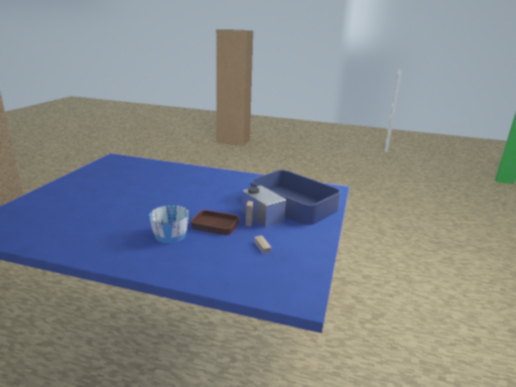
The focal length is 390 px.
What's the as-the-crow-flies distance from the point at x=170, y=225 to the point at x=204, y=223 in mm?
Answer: 151
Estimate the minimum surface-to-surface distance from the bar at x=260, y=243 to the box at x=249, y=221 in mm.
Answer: 89
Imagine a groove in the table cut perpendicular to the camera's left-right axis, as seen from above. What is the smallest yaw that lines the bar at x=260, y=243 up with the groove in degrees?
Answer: 23
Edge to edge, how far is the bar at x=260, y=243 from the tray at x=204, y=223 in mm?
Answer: 78
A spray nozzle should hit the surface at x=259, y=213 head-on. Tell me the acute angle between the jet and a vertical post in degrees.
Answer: 90
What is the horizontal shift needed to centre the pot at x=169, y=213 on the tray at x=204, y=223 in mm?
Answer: 140
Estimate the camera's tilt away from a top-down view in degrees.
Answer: 66
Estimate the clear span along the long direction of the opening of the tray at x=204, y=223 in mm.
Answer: 117
